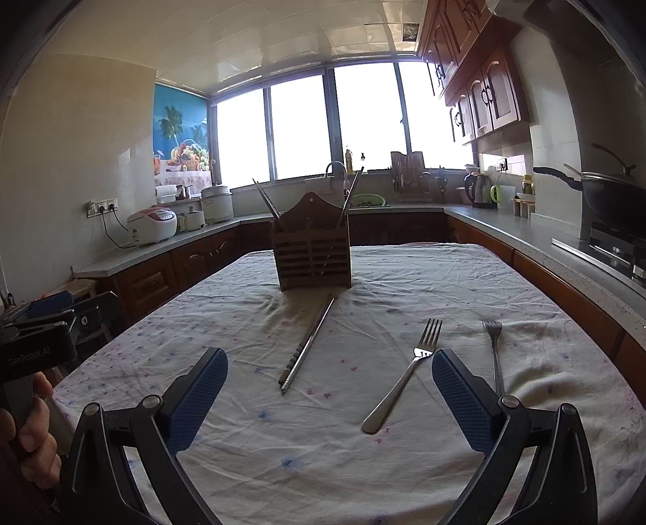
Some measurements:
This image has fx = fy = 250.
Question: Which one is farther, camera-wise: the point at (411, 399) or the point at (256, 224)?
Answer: point at (256, 224)

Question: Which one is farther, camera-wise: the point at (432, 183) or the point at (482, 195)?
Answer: point at (432, 183)

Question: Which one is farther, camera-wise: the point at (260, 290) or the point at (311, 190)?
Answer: point at (311, 190)

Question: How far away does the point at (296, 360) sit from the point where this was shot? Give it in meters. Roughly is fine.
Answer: 0.3

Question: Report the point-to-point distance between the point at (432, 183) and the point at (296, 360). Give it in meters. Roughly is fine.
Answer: 1.8

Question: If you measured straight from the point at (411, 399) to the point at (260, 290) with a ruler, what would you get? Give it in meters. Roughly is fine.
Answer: 0.4

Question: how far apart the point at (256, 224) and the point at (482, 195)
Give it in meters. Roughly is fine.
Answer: 1.6

